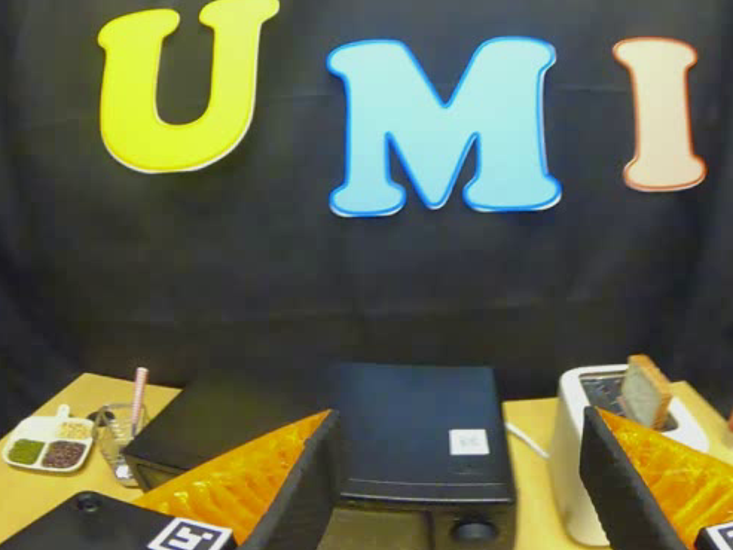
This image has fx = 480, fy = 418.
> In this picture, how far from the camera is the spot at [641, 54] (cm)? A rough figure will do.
63
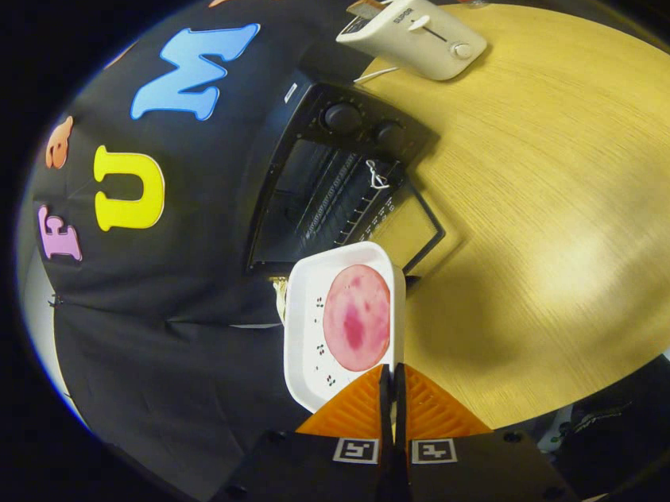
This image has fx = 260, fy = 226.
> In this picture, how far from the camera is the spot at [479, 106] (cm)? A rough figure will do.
25
